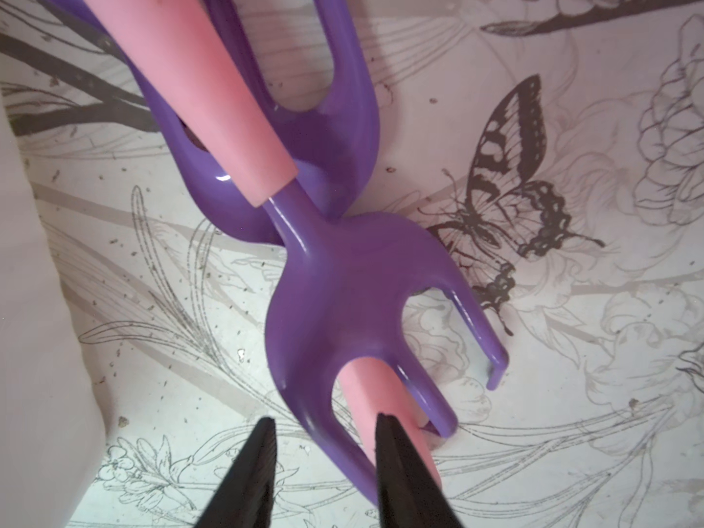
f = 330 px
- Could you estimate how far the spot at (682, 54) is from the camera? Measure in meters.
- It's 0.110 meters away.
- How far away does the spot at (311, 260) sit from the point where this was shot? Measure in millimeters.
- Close to 94 millimeters.
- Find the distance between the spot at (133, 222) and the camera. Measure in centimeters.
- Its depth is about 11.9 centimeters.
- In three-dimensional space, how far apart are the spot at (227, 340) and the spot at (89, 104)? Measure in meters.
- 0.096 meters or so.
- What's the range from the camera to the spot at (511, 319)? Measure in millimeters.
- The depth is 139 millimeters.
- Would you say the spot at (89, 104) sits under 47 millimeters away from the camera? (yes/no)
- No
